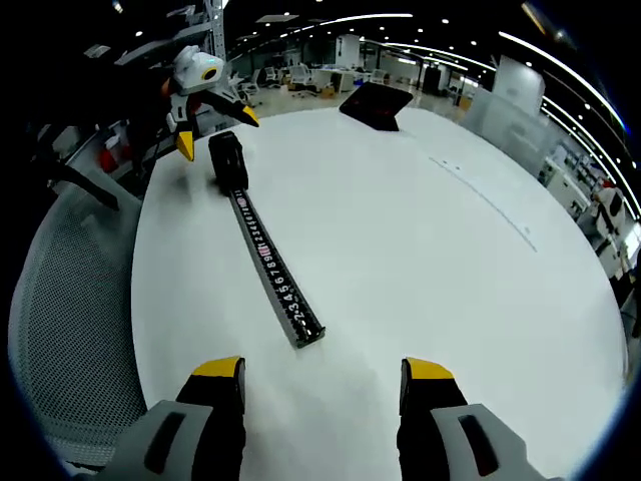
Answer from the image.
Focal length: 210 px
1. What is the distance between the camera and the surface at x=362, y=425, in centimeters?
It's about 12.1 cm away.
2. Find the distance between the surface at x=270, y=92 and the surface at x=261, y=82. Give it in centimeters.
I'd say 56.3 cm.
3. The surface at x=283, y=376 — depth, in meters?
It's about 0.145 m away.
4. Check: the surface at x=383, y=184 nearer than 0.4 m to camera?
Yes.
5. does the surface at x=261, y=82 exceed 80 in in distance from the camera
Yes.
